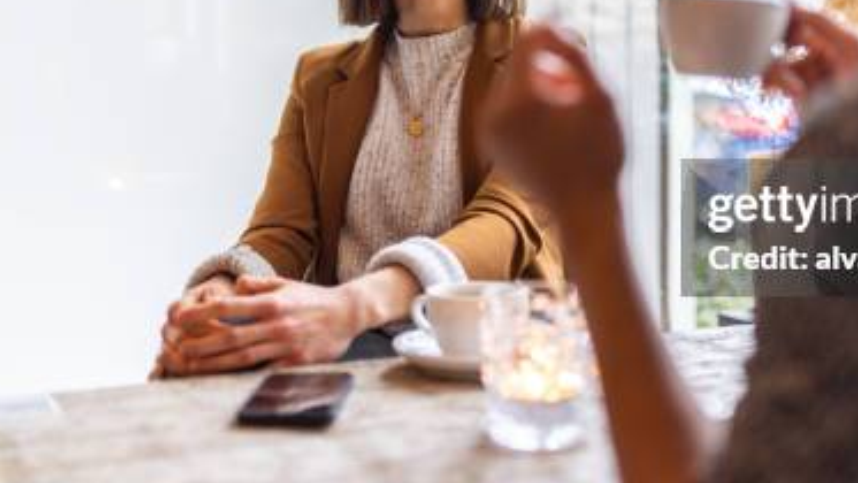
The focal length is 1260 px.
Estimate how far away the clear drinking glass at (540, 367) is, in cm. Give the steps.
Endpoints: (534, 284), (534, 452)
True size ≈ 12.8 cm
Apparent size = 452 - 284 = 168 px
Distance = focal length × true size / apparent size = 1260 × 12.8 / 168 = 96.0 cm
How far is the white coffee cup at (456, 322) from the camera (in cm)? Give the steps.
Endpoints: (417, 322), (507, 282)
True size ≈ 8.9 cm
Apparent size = √((507 - 417)² + (322 - 282)²) = 98 px
Distance = focal length × true size / apparent size = 1260 × 8.9 / 98 = 114.4 cm
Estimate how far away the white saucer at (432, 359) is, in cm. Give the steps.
Endpoints: (398, 334), (477, 382)
True size ≈ 8.3 cm
Apparent size = √((477 - 398)² + (382 - 334)²) = 92 px
Distance = focal length × true size / apparent size = 1260 × 8.3 / 92 = 113.7 cm
